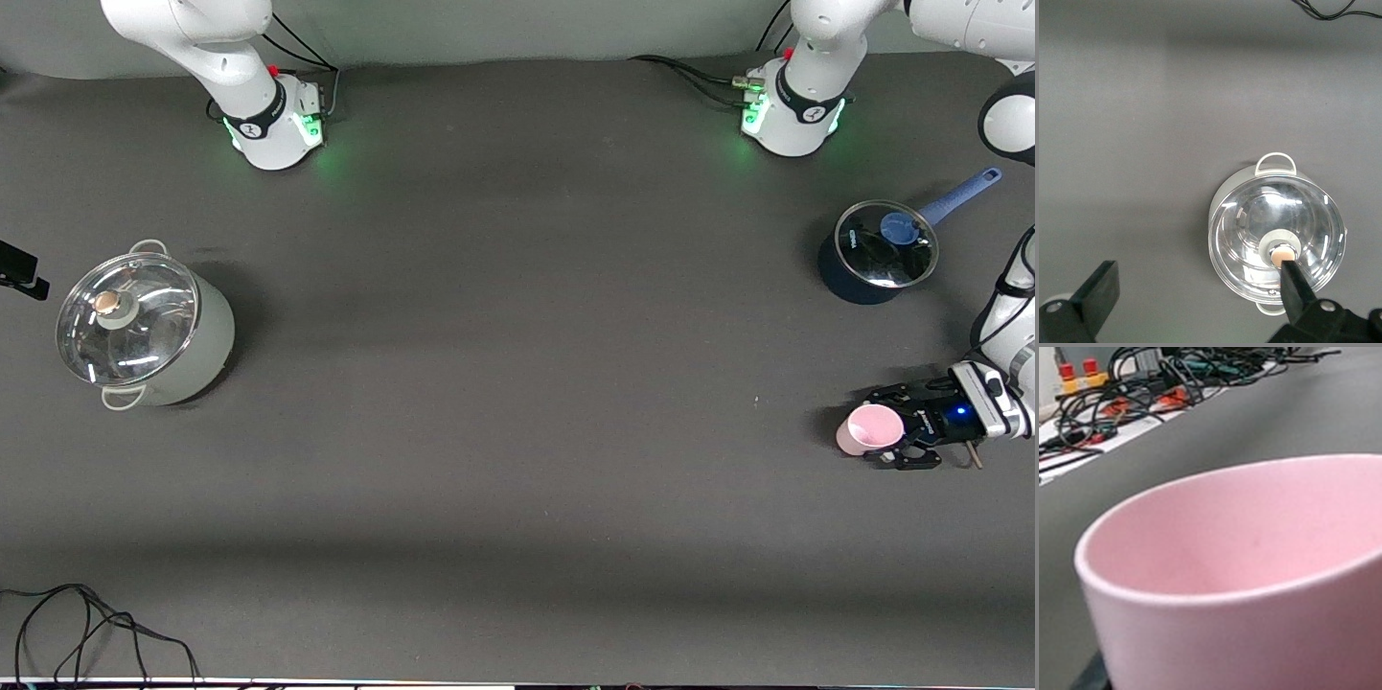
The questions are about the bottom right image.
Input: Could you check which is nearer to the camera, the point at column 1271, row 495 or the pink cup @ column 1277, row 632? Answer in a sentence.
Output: In this photo, of the point at column 1271, row 495 and the pink cup @ column 1277, row 632, the one closer to the camera is the pink cup @ column 1277, row 632.
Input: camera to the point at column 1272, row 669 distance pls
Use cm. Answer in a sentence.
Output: Measured from the camera, the point at column 1272, row 669 is 10.7 cm away.
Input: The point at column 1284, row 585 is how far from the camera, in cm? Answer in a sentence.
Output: Looking through the camera, the point at column 1284, row 585 is about 10.3 cm away.
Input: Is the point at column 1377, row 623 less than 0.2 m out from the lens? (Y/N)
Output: Y
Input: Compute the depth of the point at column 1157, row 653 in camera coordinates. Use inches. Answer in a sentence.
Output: The point at column 1157, row 653 sits 4.4 in from the camera.
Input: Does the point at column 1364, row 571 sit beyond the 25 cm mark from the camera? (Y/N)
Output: N
